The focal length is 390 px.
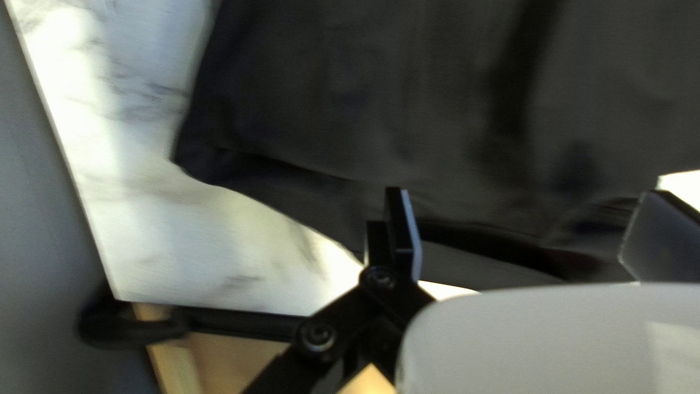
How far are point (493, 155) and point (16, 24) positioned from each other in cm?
35.6

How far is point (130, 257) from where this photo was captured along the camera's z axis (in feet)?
1.201

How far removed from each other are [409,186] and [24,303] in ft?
1.106

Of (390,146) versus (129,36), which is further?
(129,36)

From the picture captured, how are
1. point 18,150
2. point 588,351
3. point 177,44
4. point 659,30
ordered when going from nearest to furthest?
point 588,351 < point 659,30 < point 177,44 < point 18,150

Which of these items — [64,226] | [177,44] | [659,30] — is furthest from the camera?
[64,226]

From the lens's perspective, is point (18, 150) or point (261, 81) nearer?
point (261, 81)

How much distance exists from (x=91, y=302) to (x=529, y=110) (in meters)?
0.430

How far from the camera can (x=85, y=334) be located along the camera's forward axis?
14.39 inches

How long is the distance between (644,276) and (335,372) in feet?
0.372

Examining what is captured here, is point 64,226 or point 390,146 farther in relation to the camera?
point 64,226

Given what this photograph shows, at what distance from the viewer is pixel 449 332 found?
7.0cm

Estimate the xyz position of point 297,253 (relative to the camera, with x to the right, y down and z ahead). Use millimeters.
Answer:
(-46, 40, 332)

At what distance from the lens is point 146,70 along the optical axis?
0.289m

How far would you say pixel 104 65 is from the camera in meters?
0.293

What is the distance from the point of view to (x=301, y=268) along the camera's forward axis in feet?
1.104

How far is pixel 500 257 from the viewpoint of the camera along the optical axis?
261 millimetres

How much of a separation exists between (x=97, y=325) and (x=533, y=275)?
15.16 inches

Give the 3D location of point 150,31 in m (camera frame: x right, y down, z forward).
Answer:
(-0.141, -0.123, 0.276)

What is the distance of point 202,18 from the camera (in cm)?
26.6

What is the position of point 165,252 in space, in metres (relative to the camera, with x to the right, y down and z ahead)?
(-0.168, 0.041, 0.356)

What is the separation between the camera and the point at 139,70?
29.0 cm

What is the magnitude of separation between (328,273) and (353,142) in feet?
0.428
